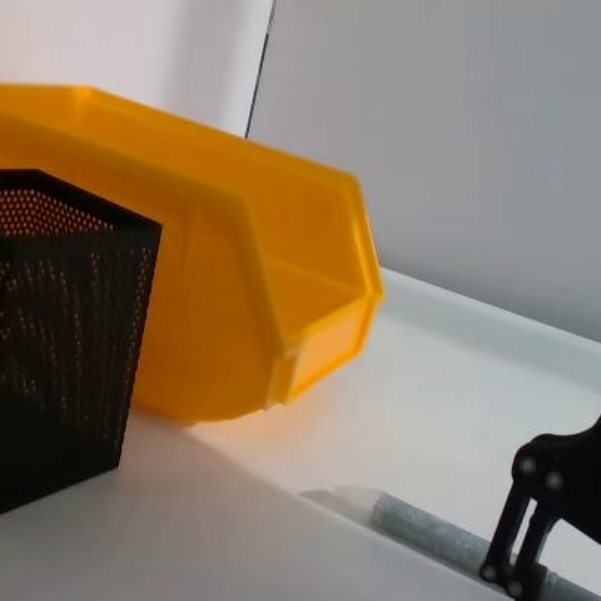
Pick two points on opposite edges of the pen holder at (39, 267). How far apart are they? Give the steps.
Real size ≈ 12.8 cm
Edge pixels: (15, 170), (94, 473)
Size in pixels = sqrt((94 - 15)^2 + (473 - 170)^2) = 313 px
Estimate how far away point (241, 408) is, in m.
0.417
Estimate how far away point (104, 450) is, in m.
0.373
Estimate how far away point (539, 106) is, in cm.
77.2
